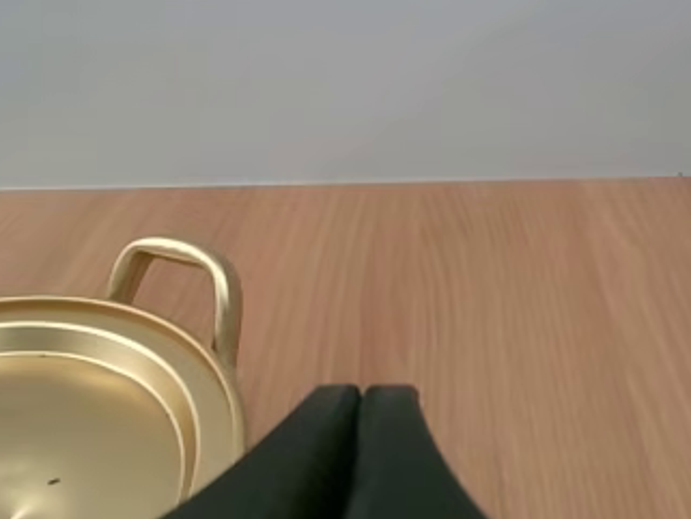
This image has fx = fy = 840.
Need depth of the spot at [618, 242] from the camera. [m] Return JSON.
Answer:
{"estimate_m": 0.422}
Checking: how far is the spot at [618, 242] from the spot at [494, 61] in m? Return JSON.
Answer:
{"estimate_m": 0.124}
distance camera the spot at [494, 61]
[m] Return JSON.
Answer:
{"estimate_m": 0.461}
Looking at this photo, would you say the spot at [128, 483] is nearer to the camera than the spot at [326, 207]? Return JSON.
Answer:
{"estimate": true}
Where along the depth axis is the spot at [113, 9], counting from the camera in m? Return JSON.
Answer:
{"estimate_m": 0.473}
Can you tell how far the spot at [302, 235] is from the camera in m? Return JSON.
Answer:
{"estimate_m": 0.461}
